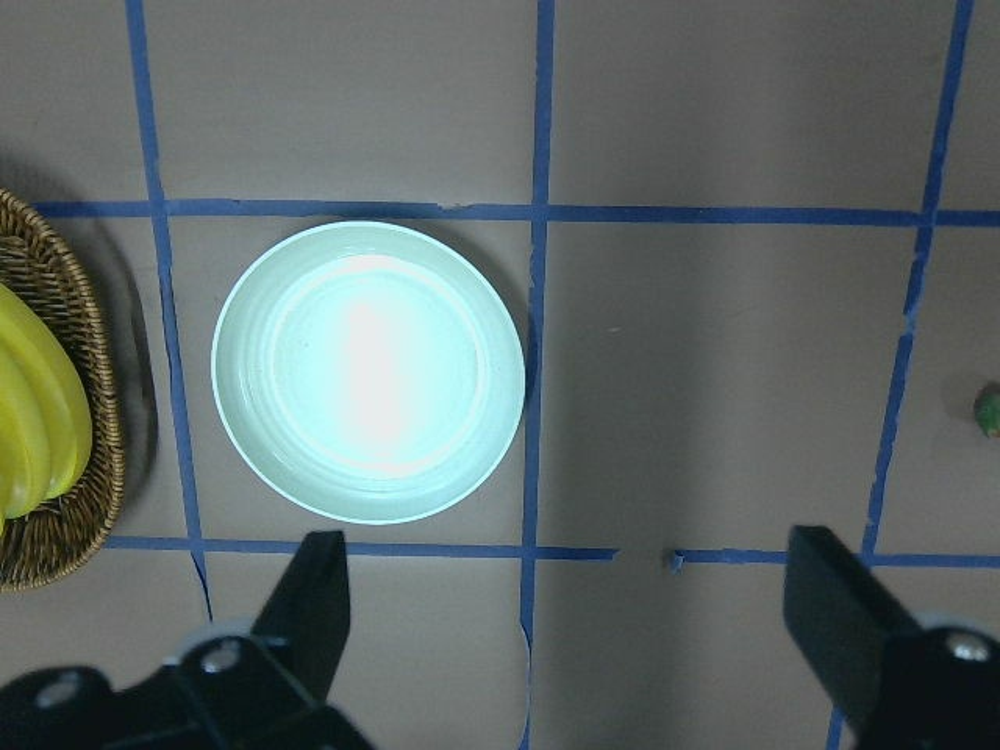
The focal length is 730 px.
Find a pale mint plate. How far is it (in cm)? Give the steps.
Location: (369, 363)
Opposite edges: (211, 372), (524, 372)
Size in the image = 524 − 211 = 313 px
Physical size ≈ 19.6 cm
Distance = focal length × physical size ÷ size in the image = 730 × 19.6 ÷ 313 = 45.7 cm
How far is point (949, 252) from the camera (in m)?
0.46
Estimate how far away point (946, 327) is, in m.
0.47
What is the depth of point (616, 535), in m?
0.51
